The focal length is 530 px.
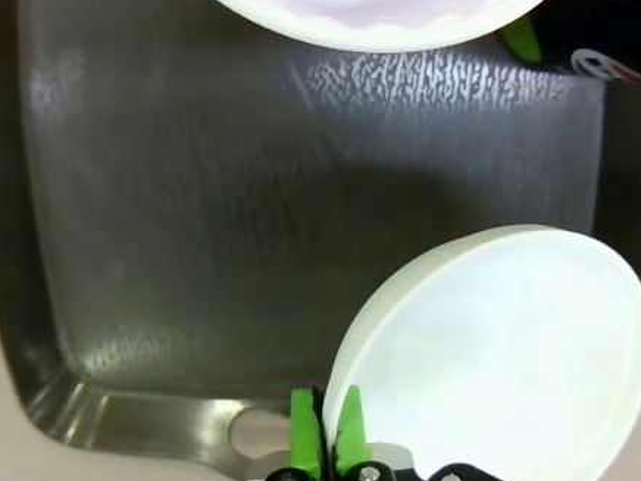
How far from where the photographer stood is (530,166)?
21.2 cm

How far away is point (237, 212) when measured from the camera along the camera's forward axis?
216 millimetres

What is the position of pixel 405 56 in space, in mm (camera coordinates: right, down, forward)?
(33, -71, 197)

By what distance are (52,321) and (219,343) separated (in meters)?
0.083

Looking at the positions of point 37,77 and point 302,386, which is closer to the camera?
point 37,77

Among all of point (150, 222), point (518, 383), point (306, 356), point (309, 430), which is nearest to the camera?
point (309, 430)

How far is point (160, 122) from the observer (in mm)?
203

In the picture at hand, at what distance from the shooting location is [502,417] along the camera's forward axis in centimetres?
15.8

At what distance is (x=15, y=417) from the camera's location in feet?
0.840

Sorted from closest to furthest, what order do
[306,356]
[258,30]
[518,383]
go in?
1. [518,383]
2. [258,30]
3. [306,356]

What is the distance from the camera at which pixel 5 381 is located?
24.7cm

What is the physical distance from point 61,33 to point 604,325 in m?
0.224

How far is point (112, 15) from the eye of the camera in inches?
7.40

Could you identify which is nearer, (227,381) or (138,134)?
(138,134)

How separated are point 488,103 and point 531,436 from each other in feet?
0.417

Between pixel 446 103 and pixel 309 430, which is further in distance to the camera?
pixel 446 103

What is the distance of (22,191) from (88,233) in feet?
0.117

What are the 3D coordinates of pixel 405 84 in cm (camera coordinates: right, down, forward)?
(3.3, -6.0, 20.0)

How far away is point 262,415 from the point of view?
9.66 inches

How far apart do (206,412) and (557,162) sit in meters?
0.198

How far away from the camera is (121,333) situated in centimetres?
23.4

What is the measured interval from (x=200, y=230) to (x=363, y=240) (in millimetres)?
68

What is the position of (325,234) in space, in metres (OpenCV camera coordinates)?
(0.002, -0.002, 0.220)
